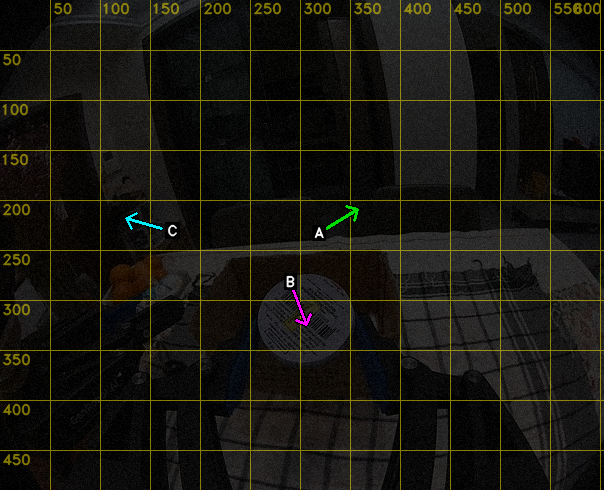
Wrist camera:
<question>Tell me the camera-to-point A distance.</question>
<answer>Approximately 1.72 m.</answer>
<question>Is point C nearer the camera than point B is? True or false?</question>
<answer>False.</answer>
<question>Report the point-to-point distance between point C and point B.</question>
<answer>Around 2.06 m, point to point.</answer>
